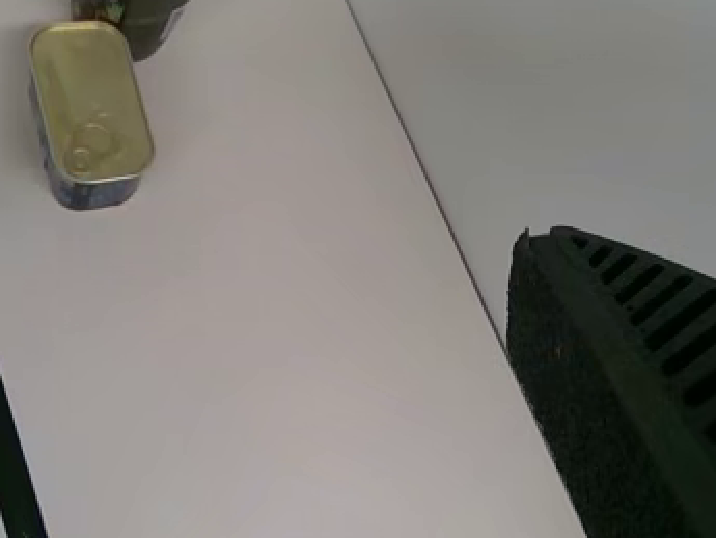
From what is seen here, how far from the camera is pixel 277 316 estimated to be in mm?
492

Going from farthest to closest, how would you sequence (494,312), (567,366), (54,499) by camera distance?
(494,312) > (54,499) > (567,366)

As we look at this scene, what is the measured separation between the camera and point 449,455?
1.669 ft

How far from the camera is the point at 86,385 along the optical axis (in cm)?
43.3

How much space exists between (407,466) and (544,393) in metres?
0.402

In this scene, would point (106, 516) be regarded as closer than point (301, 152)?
Yes

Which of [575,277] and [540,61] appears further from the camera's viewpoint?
[540,61]

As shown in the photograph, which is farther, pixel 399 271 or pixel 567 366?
pixel 399 271

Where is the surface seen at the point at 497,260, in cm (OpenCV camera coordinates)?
(9.0, -0.6, 54.3)

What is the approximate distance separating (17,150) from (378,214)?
0.761 ft

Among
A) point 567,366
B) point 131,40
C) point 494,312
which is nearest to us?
point 567,366

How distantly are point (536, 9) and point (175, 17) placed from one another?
0.704 feet

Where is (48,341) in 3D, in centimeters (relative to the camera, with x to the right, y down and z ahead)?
(-16.7, 3.9, 43.2)

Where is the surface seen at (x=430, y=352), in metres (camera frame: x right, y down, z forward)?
(0.045, 0.052, 0.528)

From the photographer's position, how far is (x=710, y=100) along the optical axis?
388mm

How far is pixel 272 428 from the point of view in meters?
0.469

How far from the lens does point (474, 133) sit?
1.735ft

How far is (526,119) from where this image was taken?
0.488 meters

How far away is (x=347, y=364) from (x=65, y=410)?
16.6cm

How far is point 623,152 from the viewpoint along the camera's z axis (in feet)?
1.435

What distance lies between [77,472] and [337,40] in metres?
0.343

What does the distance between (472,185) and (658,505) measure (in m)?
0.478

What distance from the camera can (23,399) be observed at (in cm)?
41.7
